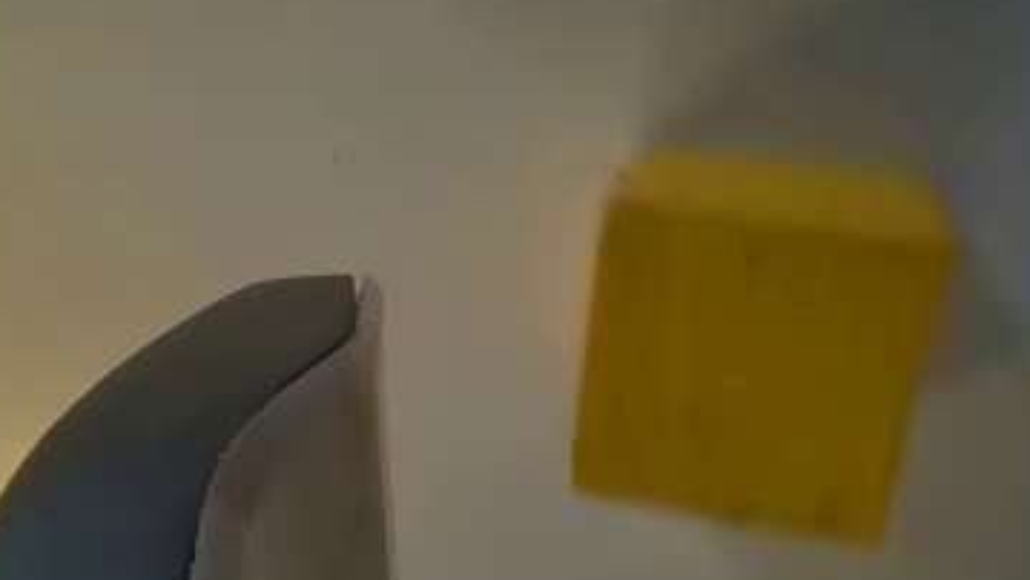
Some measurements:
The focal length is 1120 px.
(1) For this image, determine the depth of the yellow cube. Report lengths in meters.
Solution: 0.133 m
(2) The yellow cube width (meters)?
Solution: 0.038 m
